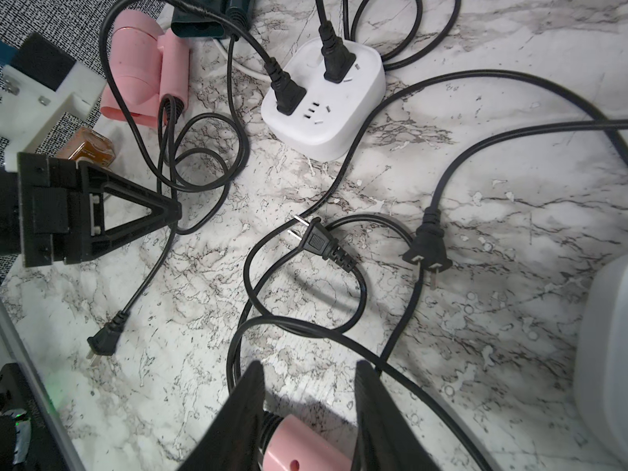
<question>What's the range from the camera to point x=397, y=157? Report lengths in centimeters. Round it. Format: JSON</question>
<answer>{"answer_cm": 22}</answer>
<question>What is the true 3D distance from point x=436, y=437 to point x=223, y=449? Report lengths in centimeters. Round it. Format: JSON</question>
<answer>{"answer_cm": 16}</answer>
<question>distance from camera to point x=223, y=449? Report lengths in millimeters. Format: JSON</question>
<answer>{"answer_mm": 60}</answer>
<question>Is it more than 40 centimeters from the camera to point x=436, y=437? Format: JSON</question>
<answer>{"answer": false}</answer>
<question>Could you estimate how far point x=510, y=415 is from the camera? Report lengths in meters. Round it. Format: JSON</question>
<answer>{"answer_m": 0.15}</answer>
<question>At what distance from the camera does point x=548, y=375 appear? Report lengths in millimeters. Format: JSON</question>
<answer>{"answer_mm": 151}</answer>
